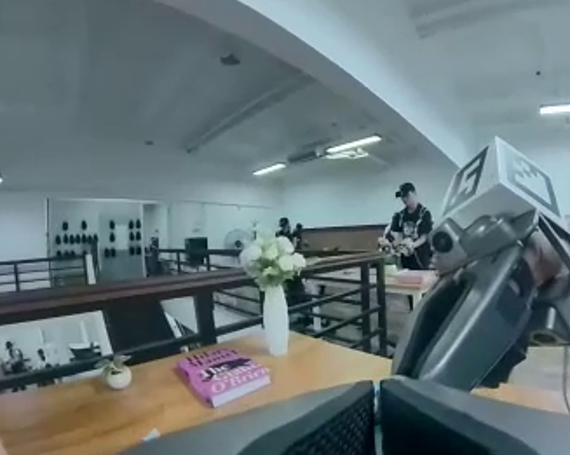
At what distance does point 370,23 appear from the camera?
5.820ft

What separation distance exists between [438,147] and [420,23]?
138.2 cm

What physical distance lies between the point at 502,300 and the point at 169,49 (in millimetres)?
3920

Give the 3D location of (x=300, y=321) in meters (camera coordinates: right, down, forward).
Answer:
(0.134, 0.983, 2.688)

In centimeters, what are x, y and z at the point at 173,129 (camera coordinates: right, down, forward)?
(-219.7, -186.0, 513.3)

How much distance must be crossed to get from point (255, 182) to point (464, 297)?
657.0cm

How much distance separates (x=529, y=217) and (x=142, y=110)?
532.7cm

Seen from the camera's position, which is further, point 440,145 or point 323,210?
point 323,210

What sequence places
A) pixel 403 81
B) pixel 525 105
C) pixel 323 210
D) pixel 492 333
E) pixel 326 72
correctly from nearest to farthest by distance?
1. pixel 492 333
2. pixel 326 72
3. pixel 403 81
4. pixel 525 105
5. pixel 323 210

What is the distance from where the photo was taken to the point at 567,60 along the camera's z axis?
183.5 centimetres

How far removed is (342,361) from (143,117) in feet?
17.254

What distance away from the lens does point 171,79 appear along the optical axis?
3.575 metres

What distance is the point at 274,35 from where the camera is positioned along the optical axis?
1.240 meters

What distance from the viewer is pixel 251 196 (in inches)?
255.13

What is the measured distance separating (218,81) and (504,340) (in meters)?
4.308

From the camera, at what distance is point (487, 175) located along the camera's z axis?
13.8cm

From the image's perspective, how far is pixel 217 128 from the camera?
4.946 metres

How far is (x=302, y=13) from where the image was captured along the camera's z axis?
4.195ft

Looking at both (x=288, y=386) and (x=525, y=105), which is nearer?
(x=288, y=386)

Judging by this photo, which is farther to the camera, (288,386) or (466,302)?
(288,386)

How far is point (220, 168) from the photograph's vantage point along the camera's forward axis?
6374 mm

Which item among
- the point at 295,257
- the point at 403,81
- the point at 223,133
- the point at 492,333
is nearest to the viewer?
the point at 492,333

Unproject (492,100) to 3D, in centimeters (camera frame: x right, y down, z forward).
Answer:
(314.8, -220.2, 318.2)
